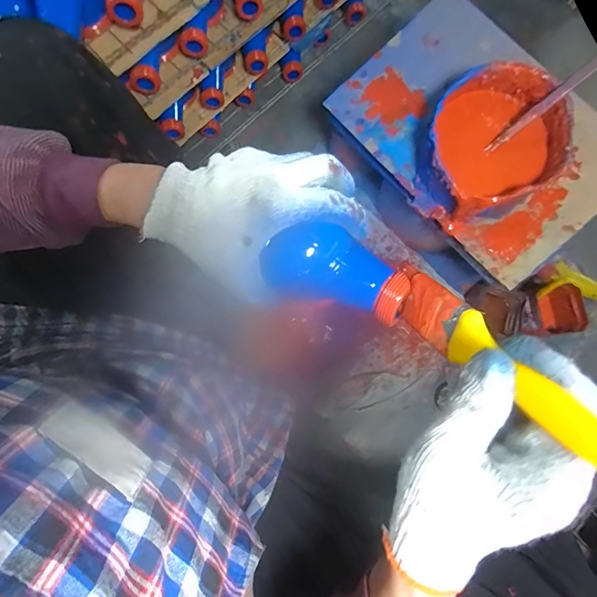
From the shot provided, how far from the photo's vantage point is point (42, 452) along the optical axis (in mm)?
180

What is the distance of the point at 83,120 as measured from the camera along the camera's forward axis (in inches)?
14.44

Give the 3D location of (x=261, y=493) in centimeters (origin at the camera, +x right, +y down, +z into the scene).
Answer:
(-3.5, 18.3, 36.7)

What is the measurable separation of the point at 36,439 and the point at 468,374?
0.212 meters

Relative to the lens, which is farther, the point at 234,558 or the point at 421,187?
the point at 421,187

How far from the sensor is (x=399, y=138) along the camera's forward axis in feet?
1.825

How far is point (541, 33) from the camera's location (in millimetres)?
835

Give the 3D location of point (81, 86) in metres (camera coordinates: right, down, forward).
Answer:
(-0.197, -0.193, 0.354)

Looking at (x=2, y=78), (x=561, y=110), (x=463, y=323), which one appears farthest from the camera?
(x=561, y=110)

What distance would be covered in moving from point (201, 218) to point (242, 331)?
49.1 cm

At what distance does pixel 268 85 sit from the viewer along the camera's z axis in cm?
83.4

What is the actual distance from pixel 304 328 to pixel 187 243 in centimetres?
49.2

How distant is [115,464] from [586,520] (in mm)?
730

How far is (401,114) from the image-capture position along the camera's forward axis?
21.86 inches

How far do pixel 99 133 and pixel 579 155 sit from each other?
58.9 cm

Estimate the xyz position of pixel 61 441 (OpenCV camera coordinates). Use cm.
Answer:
(-11.6, 7.0, 19.1)

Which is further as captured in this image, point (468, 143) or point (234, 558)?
point (468, 143)

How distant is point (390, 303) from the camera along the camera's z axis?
27.4 cm

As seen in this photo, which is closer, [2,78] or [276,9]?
[2,78]

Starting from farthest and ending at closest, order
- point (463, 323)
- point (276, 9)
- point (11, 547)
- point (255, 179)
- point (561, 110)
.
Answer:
point (276, 9) → point (561, 110) → point (255, 179) → point (463, 323) → point (11, 547)

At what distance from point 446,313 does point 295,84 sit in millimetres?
760

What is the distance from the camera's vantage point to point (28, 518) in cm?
15.1

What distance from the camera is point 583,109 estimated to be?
1.704 feet
